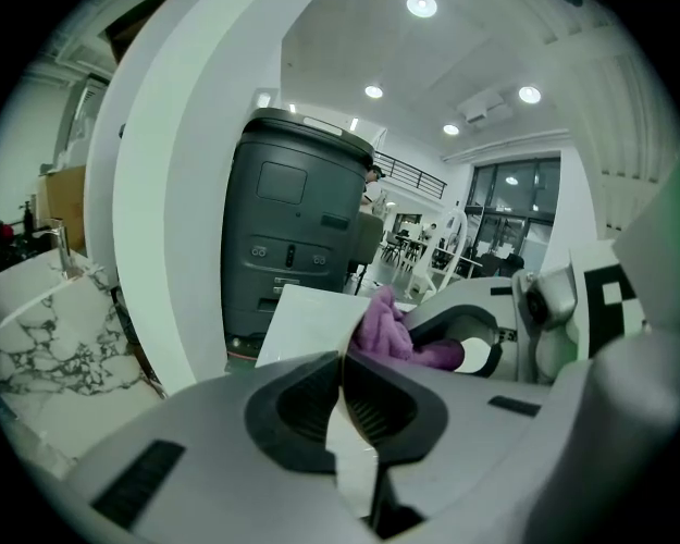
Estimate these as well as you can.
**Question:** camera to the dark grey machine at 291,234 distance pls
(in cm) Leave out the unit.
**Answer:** 55.5

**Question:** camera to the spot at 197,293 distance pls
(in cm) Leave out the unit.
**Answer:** 36.3

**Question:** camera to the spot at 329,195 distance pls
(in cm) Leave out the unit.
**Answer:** 55.3

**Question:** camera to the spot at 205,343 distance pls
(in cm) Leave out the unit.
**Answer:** 41.6

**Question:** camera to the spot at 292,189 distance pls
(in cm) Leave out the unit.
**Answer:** 50.0

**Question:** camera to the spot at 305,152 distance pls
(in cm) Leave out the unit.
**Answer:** 46.5

